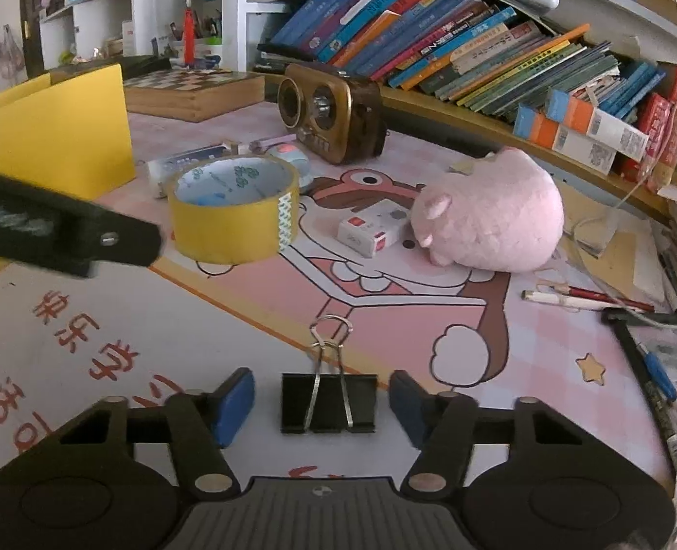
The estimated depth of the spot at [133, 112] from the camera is 48.0 centimetres.
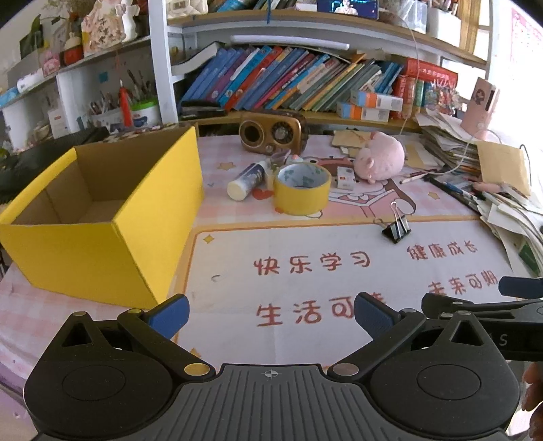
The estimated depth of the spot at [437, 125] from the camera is 48.0 centimetres.
